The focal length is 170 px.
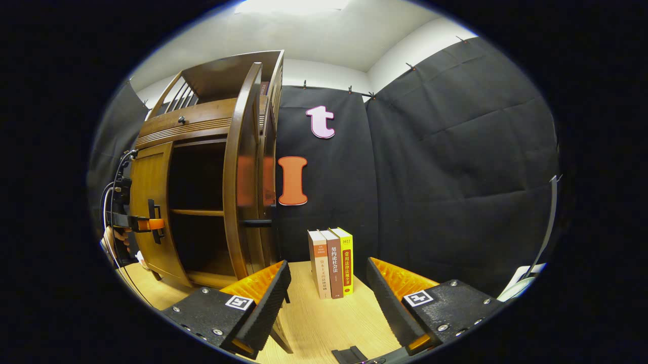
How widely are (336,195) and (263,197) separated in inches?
26.22

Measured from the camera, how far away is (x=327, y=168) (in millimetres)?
1043

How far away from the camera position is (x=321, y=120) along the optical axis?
1.07 metres

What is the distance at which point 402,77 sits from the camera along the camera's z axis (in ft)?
2.72

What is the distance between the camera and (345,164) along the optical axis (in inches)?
42.18

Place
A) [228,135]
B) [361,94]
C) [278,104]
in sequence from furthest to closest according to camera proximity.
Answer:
[361,94] → [278,104] → [228,135]

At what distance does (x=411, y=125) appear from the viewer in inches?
32.68

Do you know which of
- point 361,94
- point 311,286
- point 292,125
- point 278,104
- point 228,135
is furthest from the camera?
point 361,94

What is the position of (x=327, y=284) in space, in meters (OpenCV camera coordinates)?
(0.006, 0.392, 0.471)

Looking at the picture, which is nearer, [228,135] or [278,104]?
[228,135]

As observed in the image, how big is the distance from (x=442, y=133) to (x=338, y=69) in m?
2.25

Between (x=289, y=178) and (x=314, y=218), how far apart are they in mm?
317

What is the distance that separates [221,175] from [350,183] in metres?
0.78

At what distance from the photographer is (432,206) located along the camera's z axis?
700mm

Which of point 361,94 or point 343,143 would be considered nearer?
point 343,143

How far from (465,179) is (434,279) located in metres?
0.61

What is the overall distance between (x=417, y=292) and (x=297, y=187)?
0.95 metres

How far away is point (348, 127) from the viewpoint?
1119mm

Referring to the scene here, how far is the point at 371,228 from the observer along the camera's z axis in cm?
105.1

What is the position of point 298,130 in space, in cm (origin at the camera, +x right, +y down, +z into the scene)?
(-18.2, -42.3, 102.2)

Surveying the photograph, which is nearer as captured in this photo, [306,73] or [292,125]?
[292,125]

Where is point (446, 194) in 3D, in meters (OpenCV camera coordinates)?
(0.585, 0.048, 0.625)

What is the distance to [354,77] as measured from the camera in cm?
198.7
